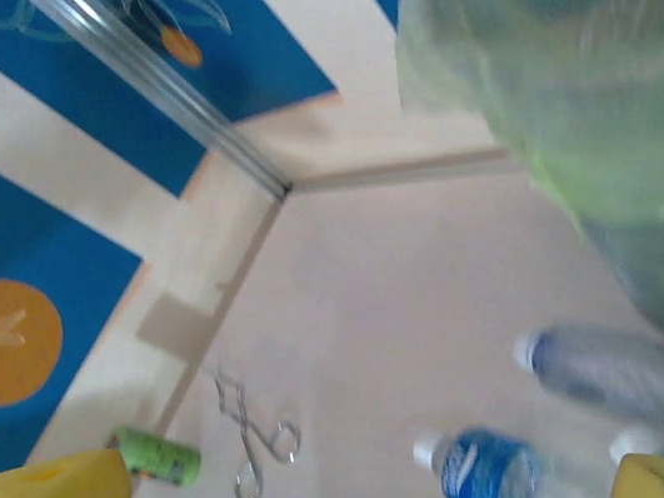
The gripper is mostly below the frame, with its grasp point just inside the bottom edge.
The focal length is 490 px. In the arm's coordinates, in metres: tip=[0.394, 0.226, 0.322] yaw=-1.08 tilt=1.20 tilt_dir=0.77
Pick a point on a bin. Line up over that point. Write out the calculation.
Bin: pixel (642, 150)
Where the gripper would land: below the image
Offset right in the image ≈ 0.070 m
Offset up in the image ≈ 0.106 m
Image right, in the arm's axes = (cos(yaw), sin(yaw)) = (cos(-1.08), sin(-1.08)) = (0.471, -0.882)
Image up, in the arm's axes = (-sin(yaw), cos(yaw)) = (0.882, 0.471)
Move = offset right × image right + offset up × image up = 0.070 × (0.471, -0.882) + 0.106 × (0.882, 0.471) = (0.126, -0.012) m
New position = tip + move = (0.394, 0.226) + (0.126, -0.012) = (0.520, 0.214) m
Distance to move = √(0.126² + (-0.012)²) = 0.127 m
Lined up already (within 0.02 m)? 0.127 ≥ 0.02, so no
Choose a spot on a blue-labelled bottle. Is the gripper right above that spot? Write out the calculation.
Blue-labelled bottle: pixel (485, 476)
Where the gripper would land: below the image
Offset right in the image ≈ -0.075 m
Offset up in the image ≈ 0.075 m
Image right, in the arm's axes = (cos(yaw), sin(yaw)) = (cos(-1.08), sin(-1.08)) = (0.471, -0.882)
Image up, in the arm's axes = (-sin(yaw), cos(yaw)) = (0.882, 0.471)
Move = offset right × image right + offset up × image up = -0.075 × (0.471, -0.882) + 0.075 × (0.882, 0.471) = (0.031, 0.101) m
New position = tip + move = (0.394, 0.226) + (0.031, 0.101) = (0.425, 0.327) m
Distance to move = √(0.031² + 0.101²) = 0.106 m
Lined up (within 0.02 m)? 0.106 ≥ 0.02, so no
